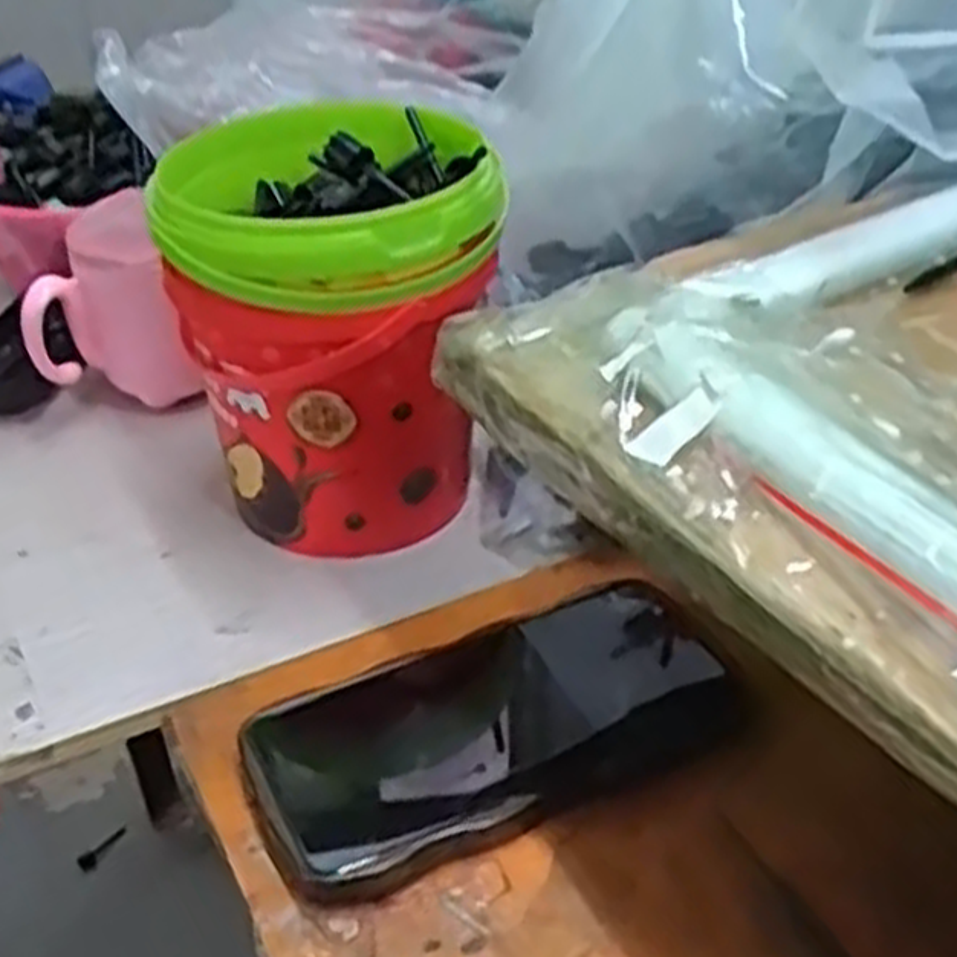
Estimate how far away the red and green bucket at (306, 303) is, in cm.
49.7
